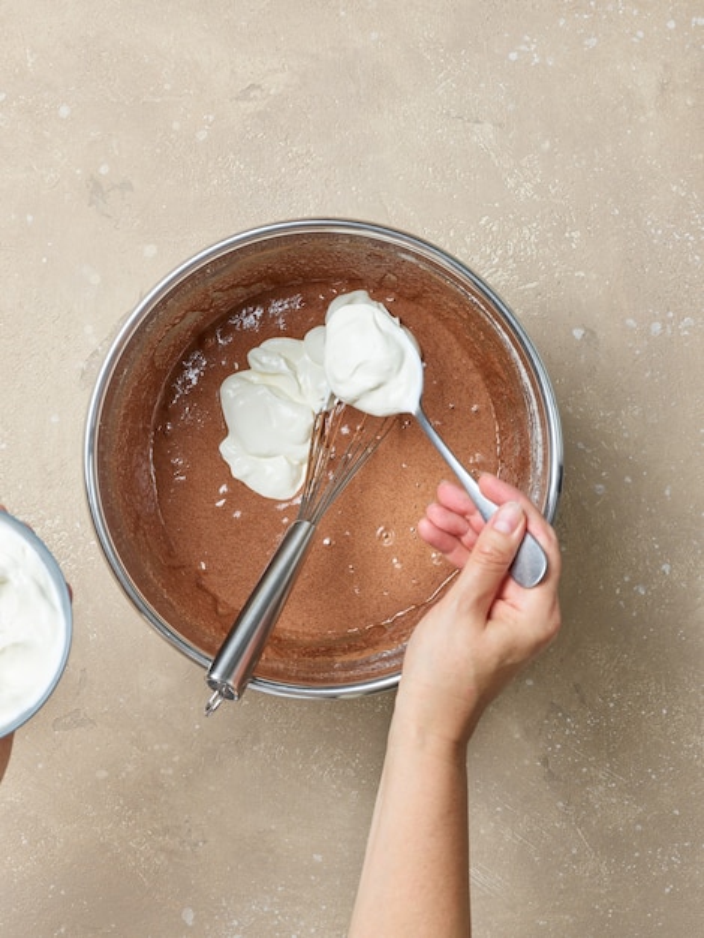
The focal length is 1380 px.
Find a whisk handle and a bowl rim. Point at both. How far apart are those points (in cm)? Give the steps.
Whisk handle: pixel (258, 618), depth ≈ 70.5 cm
Bowl rim: pixel (210, 258), depth ≈ 74.3 cm
Difference in the image plane ≈ 19.2 cm
Depth difference = 74.3 − 70.5 = 3.8 cm
Straight-line distance = √(difference in the image plane² + depth difference²) = √(19.2² + 3.8²) = 19.6 cm
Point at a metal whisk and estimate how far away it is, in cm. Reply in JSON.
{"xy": [289, 555], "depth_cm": 72.4}
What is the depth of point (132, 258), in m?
0.828
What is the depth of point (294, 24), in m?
0.832
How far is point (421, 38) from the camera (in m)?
0.831
